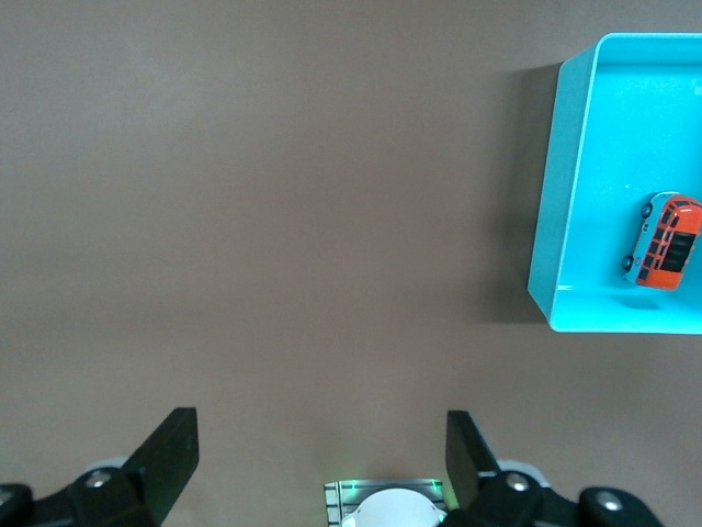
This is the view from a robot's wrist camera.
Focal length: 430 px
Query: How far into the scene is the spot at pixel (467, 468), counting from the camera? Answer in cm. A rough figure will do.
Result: 12 cm
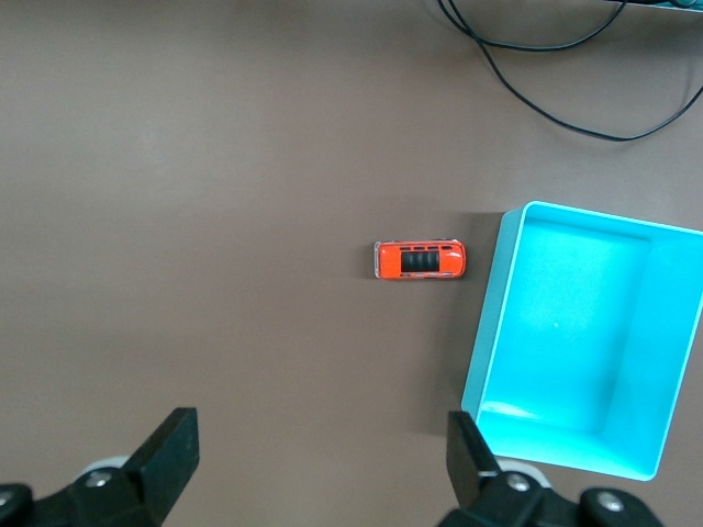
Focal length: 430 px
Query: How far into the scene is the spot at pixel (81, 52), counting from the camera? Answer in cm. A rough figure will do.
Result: 58 cm
